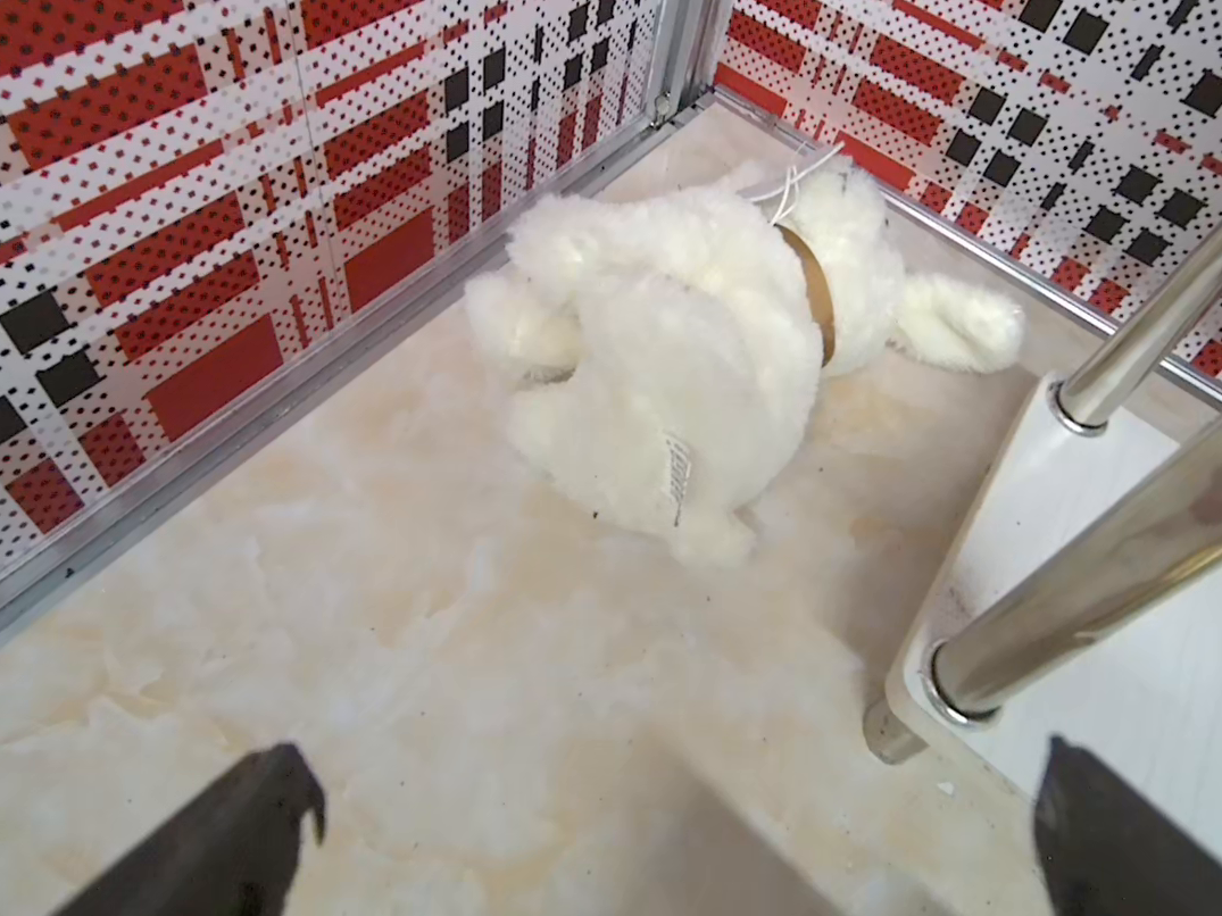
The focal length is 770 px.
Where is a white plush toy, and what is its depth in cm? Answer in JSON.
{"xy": [667, 318], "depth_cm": 29.2}
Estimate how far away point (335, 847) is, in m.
0.272
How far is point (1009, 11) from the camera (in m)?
0.499
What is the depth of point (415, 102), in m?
0.411
